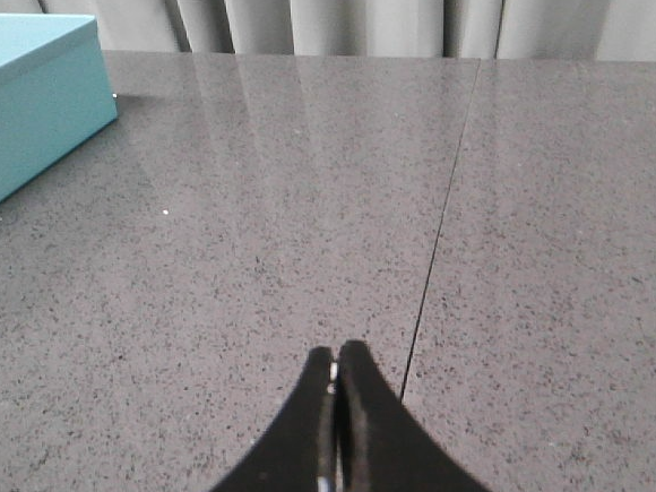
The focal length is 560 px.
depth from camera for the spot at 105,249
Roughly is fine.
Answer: approximately 41 centimeters
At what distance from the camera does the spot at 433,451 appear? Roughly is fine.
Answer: approximately 7 centimeters
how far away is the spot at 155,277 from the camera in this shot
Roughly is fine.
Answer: approximately 38 centimeters
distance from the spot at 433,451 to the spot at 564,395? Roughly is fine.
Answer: approximately 24 centimeters
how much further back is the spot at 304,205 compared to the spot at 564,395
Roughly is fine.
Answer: approximately 15 centimeters
